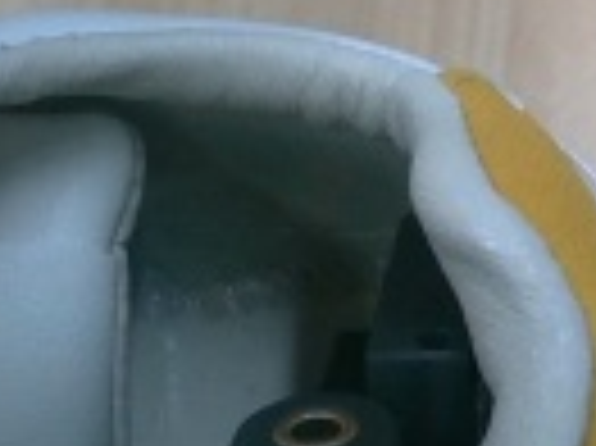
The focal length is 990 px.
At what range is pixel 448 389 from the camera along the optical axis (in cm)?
8.1

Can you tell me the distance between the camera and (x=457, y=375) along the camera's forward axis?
0.081 m

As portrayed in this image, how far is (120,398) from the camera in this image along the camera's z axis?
107mm

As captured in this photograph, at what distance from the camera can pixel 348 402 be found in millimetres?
80

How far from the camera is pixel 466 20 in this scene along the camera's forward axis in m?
0.150

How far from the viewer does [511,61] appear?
0.480 ft

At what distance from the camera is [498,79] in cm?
14.5

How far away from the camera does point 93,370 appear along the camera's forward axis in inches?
4.17

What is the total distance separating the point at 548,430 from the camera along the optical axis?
78mm
